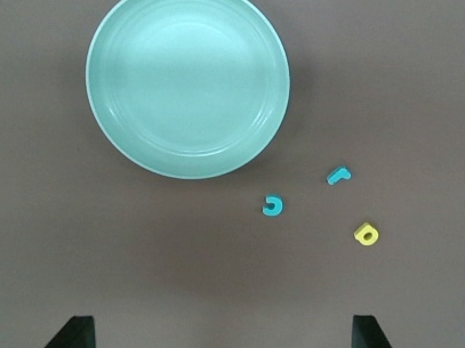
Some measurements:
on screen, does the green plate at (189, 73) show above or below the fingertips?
above

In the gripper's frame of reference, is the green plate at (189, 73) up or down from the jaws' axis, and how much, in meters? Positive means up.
0.124

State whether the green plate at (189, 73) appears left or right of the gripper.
left

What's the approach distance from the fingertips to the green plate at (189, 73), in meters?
0.298

